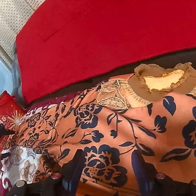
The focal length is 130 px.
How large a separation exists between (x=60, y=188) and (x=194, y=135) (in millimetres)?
142

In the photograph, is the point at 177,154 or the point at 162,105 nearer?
the point at 177,154

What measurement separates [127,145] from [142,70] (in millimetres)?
170

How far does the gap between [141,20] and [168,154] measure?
0.351 metres

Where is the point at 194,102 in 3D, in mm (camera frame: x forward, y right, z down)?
(124, 122, 0)

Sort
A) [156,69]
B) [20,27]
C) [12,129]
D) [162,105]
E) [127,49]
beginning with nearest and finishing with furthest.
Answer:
[162,105], [156,69], [127,49], [12,129], [20,27]

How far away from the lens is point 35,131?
35.3 cm

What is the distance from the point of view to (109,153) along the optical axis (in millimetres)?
145

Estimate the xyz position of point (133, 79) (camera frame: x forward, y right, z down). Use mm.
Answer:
(243, 70, -38)

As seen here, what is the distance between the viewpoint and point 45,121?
358 mm

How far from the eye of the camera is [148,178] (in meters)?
0.065

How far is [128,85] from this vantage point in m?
0.237

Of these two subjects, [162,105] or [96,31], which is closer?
[162,105]

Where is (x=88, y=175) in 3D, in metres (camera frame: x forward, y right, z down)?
(0.133, -0.013, 0.096)

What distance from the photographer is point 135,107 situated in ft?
0.648

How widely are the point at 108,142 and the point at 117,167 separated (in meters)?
0.040

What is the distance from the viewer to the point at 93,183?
0.405 feet

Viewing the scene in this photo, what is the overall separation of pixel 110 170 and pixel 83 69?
382 mm

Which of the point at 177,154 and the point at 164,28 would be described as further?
the point at 164,28

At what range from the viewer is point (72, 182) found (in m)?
0.068

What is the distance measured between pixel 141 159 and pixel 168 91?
14.2cm

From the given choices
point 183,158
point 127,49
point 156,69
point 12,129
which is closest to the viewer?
point 183,158

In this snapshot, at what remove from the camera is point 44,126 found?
1.120 ft
